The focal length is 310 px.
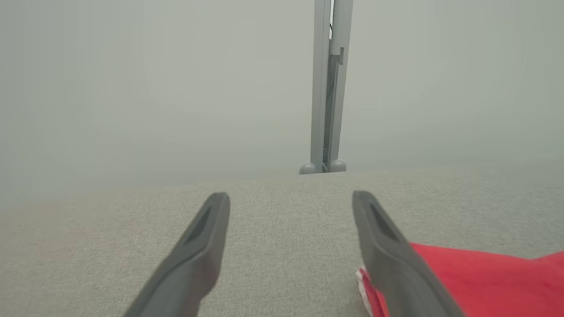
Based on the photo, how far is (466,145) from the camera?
0.76 meters

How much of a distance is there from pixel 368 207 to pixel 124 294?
0.25 meters

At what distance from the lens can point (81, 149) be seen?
0.70m

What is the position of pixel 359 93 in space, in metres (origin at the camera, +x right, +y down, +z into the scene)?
(0.175, -0.147, 0.694)

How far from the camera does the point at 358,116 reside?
0.72m

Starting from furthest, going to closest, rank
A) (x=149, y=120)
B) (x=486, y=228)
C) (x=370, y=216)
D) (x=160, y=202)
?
(x=149, y=120) → (x=160, y=202) → (x=486, y=228) → (x=370, y=216)

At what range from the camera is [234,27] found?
0.61 meters

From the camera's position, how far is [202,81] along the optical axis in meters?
0.65

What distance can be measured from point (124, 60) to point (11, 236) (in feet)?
1.29

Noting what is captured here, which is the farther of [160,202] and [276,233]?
[160,202]

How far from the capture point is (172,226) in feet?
1.12

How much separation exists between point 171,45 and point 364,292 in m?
0.57

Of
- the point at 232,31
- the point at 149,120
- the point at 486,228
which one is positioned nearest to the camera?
the point at 486,228

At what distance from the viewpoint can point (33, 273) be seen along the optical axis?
0.948 ft

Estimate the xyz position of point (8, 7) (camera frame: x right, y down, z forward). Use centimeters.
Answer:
(-49.6, -27.5, 57.4)

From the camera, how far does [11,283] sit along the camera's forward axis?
279mm

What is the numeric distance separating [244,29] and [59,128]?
45.1cm

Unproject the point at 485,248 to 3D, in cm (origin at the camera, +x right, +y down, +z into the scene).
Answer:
(19.9, 8.7, 28.4)

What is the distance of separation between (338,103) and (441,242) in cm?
45.8

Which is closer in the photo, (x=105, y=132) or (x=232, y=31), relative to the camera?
(x=232, y=31)

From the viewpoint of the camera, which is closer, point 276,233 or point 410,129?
point 276,233

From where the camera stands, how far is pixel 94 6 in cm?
58.2

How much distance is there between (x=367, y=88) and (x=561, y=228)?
0.46 metres
